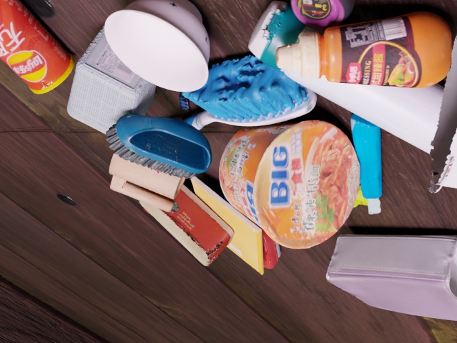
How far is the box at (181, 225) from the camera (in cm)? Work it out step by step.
Edge pixels: (140, 201), (208, 266)
True span across the line of sight ≈ 15.7 cm
Apparent span = sqrt((208 - 140)^2 + (266 - 201)^2) = 94 px
Focal length ≈ 620 px
Depth = focal length * true span / apparent span = 620 * 15.7 / 94 = 103.6 cm
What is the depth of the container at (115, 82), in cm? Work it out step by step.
Edge pixels: (86, 49), (145, 114)
True span across the line of sight ≈ 10.9 cm
Apparent span = sqrt((145 - 86)^2 + (114 - 49)^2) = 88 px
Depth = focal length * true span / apparent span = 620 * 10.9 / 88 = 76.8 cm
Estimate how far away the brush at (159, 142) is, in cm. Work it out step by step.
Edge pixels: (106, 131), (210, 162)
True span across the line of sight ≈ 13.4 cm
Apparent span = sqrt((210 - 106)^2 + (162 - 131)^2) = 109 px
Depth = focal length * true span / apparent span = 620 * 13.4 / 109 = 76.2 cm
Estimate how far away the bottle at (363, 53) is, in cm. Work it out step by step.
Edge pixels: (277, 49), (452, 49)
True span across the line of sight ≈ 15.3 cm
Apparent span = 452 - 277 = 175 px
Depth = focal length * true span / apparent span = 620 * 15.3 / 175 = 54.2 cm
